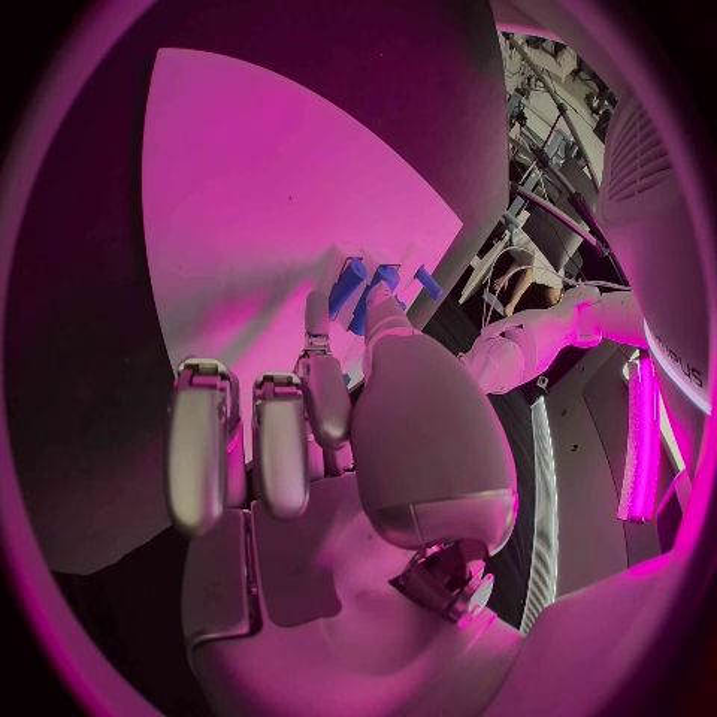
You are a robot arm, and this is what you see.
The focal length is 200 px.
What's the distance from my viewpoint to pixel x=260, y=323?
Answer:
Somewhere near 130 mm.
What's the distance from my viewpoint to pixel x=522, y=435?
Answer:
Somewhere near 1625 mm.
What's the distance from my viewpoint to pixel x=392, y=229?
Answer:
Somewhere near 163 mm.
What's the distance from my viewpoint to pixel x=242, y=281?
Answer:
Somewhere near 98 mm.
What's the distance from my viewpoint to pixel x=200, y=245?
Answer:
Somewhere near 68 mm.
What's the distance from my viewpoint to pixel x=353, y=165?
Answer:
Somewhere near 94 mm.
